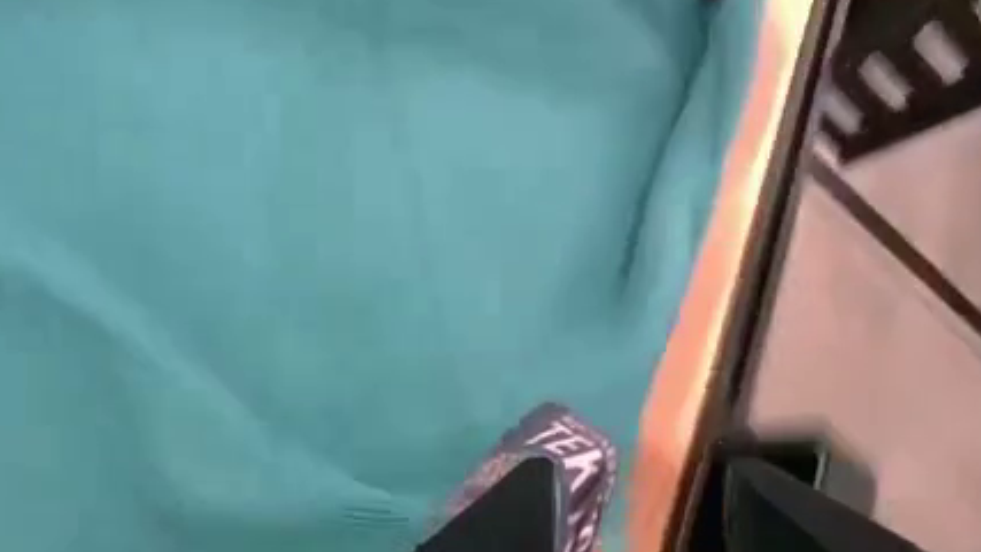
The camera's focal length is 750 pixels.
Seen from the wrist camera, the cloth at [276, 192] is offset from the fingertips by 97 mm to the left.
In the wrist camera image, the vertical offset of the cloth at [276, 192] from the gripper's pointing line is 31 mm up.
The axial distance from the jaws to the cloth at [276, 192] is 117 mm.
